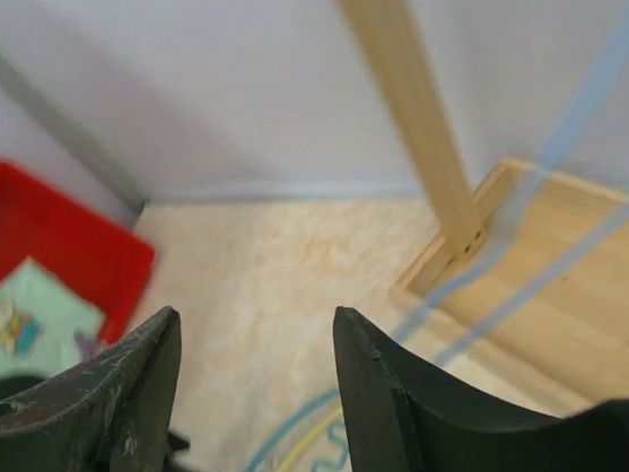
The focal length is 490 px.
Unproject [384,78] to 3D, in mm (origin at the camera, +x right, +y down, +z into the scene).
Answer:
(55, -126, 400)

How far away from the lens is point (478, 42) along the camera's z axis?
1.791 ft

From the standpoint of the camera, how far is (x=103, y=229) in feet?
2.611

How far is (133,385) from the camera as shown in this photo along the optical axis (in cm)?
9.1

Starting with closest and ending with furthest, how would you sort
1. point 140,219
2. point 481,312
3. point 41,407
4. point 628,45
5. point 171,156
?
1. point 41,407
2. point 628,45
3. point 481,312
4. point 171,156
5. point 140,219

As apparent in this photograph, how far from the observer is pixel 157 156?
34.90 inches

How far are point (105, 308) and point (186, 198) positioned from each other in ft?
0.868

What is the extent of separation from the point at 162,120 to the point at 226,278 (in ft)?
0.928

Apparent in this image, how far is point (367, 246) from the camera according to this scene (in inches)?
27.96

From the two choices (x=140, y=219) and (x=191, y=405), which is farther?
(x=140, y=219)

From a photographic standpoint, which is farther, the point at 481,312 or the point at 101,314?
the point at 101,314

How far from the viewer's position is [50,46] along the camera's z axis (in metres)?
0.709

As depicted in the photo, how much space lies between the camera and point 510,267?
60.4 cm

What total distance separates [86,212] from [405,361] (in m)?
0.786

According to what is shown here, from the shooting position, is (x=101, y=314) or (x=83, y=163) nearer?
(x=101, y=314)

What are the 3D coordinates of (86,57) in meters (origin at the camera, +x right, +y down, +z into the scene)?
(-0.344, -0.270, 0.710)

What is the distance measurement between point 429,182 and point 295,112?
0.897 feet

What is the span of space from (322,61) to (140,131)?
0.385 metres

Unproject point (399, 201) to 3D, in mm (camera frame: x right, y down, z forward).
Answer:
(123, -50, 734)

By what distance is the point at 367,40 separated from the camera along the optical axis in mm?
369

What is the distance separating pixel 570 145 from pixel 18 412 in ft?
2.214

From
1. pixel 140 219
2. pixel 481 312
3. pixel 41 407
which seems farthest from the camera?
pixel 140 219

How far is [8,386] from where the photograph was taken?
0.391 m
